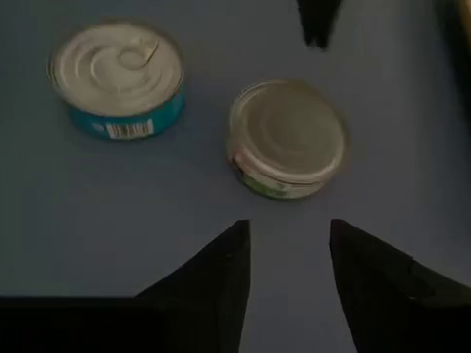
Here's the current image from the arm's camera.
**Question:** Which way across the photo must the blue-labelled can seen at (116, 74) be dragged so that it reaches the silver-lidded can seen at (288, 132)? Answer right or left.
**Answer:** right

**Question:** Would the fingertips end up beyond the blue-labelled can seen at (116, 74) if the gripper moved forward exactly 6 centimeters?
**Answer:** no

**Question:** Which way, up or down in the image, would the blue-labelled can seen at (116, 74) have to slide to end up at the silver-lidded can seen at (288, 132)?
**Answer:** down

